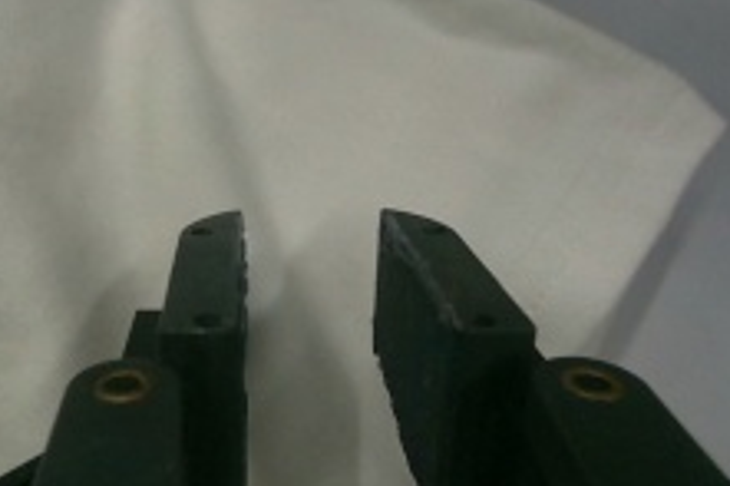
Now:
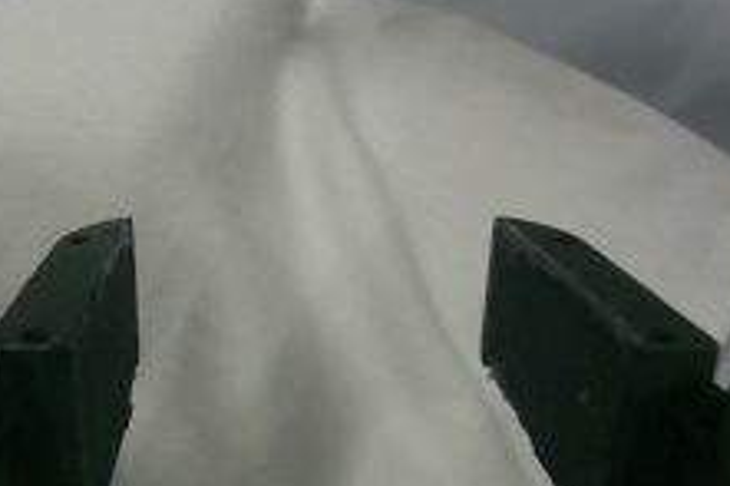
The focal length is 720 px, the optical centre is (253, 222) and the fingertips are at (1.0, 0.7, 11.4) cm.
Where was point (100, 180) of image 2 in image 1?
out of view
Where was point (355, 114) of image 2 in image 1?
[204, 39]
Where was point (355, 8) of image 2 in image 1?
out of view
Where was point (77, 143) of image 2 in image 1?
out of view
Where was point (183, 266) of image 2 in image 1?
out of view
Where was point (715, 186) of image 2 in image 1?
[630, 101]
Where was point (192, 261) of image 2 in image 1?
out of view
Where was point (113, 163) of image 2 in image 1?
out of view
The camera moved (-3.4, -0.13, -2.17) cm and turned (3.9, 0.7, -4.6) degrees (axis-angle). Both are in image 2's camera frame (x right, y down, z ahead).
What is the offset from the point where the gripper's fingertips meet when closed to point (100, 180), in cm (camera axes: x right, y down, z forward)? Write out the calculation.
Same point in image 1: out of view, so can't triangulate
Estimated depth: about 13.0 cm
Right of the camera = (x - centre x) * depth / focal length = (100 - 253) * 13.0 / 720 = -2.8 cm
Down from the camera = (y - centre y) * depth / focal length = (180 - 222) * 13.0 / 720 = -0.8 cm
From the fingertips = (right, down, depth) - fingertips = (-2.8, -0.8, 13.0) - (1.0, 0.7, 11.4) = (-3.8, -1.5, 1.6) cm
Between the fingers? no
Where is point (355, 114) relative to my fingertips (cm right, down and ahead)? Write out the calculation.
Same point in image 1: (204, 39)
Lens distortion: small
With the camera's turn undone = (204, 39) rotated by (-3.9, -0.7, 4.6) degrees = (209, 87)
Parallax in x = 209 - 355 = -146 px
Pixels from centre = 209 - 253 = -44 px
Depth = (focal length * move right - pixels from centre * move ahead) / parallax = (720 * (-3.4) - (-44) * (-2.17)) / (-146) = (-2448 - 95.48) / (-146) = -2543.48 / (-146) = 17.4 cm
Right of the camera = (x - centre x) * depth / focal length = (355 - 253) * 17.4 / 720 = 2.5 cm
Down from the camera = (y - centre y) * depth / focal length = (114 - 222) * 17.4 / 720 = -2.6 cm
From the fingertips = (right, down, depth) - fingertips = (2.5, -2.6, 17.4) - (1.0, 0.7, 11.4) = (1.5, -3.3, 6.0) cm
Between the fingers? no
